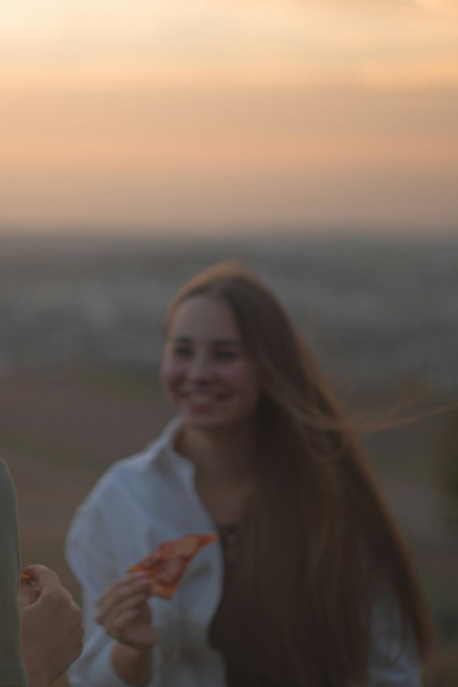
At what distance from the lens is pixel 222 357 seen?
4.02 metres

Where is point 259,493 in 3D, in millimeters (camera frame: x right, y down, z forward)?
(96, 485, 3951)

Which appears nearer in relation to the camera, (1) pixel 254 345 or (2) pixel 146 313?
(1) pixel 254 345

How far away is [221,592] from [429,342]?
103 ft

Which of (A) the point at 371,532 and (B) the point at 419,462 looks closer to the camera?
(A) the point at 371,532

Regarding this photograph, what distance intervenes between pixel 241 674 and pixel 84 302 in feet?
96.9

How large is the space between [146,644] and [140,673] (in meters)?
0.20

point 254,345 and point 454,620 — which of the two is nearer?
point 254,345

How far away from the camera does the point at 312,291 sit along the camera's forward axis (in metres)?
39.5

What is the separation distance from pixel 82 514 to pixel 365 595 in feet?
3.39

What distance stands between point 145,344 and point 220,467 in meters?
26.0

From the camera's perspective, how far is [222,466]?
4.08m

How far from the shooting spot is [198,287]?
4188mm

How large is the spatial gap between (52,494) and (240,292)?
47.5 feet

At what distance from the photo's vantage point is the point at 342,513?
3.87 metres

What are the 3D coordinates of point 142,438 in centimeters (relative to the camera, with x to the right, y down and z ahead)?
(-182, 199, 2523)

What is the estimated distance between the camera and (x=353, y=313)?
141 feet

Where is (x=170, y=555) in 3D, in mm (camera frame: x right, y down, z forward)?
(-183, 651, 3743)

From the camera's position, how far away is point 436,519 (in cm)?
1774

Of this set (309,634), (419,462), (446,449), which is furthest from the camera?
(419,462)

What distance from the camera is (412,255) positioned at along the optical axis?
180 feet

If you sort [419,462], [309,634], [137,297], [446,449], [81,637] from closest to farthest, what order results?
[81,637]
[309,634]
[446,449]
[419,462]
[137,297]

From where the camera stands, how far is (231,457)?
4.09 m
